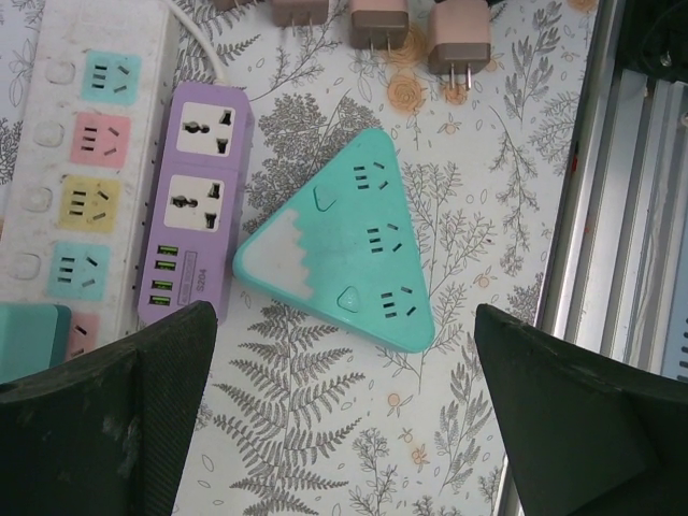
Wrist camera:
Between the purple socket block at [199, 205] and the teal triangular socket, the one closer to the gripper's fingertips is the teal triangular socket.
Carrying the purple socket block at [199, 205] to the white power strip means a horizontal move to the left in the frame.
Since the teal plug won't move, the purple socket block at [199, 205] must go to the left in the image to meet it.
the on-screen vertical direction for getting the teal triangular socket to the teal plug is down
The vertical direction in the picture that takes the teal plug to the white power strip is up.
